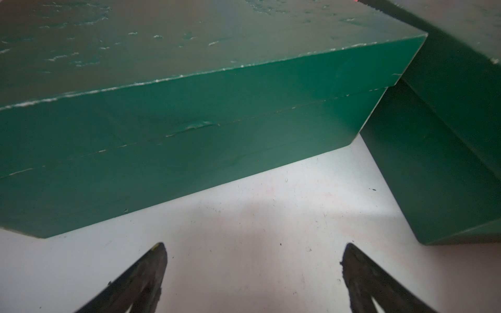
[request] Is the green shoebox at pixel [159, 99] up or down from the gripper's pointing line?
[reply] In gripper coordinates, the vertical direction toward the green shoebox at pixel [159, 99] is up.
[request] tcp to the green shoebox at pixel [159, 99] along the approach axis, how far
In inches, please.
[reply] The remaining forward travel before the fingers are even with the green shoebox at pixel [159, 99] is 1.5 in.
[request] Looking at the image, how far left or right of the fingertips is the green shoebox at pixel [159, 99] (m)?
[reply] The lateral shift required before the jaws line up with the green shoebox at pixel [159, 99] is 0.052 m left.
